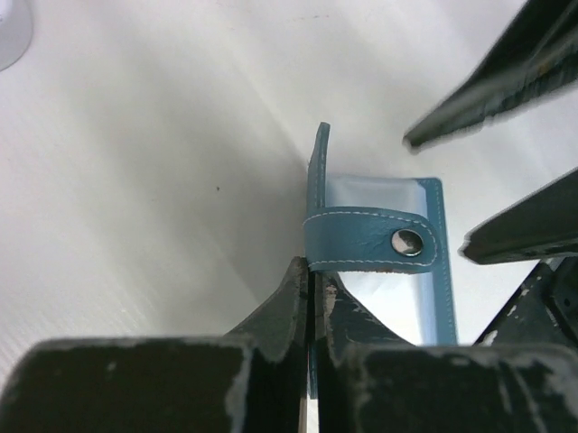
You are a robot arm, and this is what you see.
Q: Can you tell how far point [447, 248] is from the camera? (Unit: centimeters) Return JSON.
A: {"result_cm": 25}
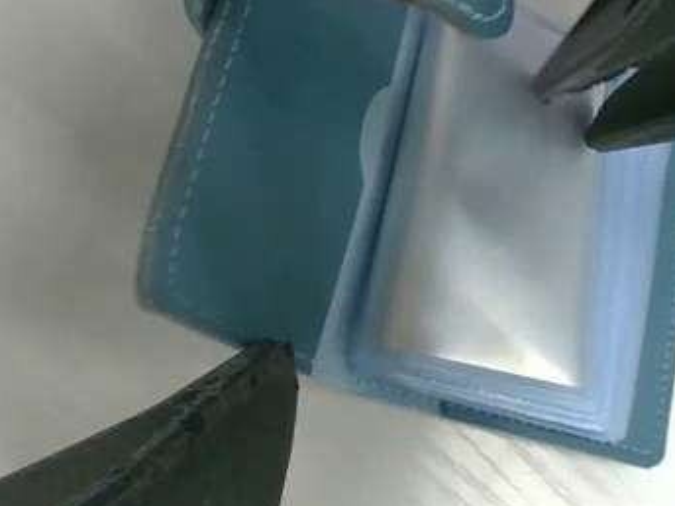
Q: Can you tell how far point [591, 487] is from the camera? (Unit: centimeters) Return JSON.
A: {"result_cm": 20}
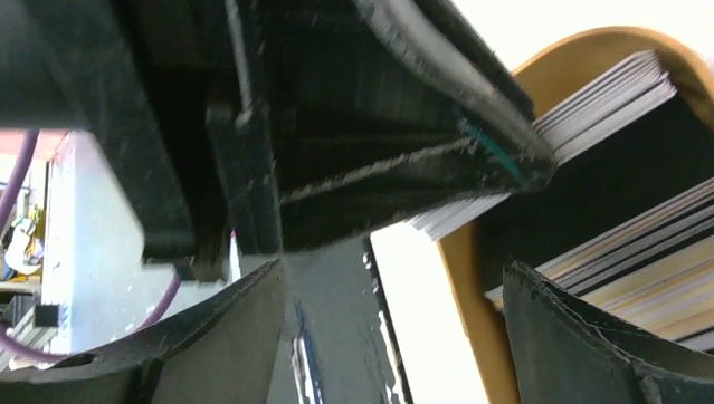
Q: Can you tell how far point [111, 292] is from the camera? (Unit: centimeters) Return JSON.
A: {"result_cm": 52}
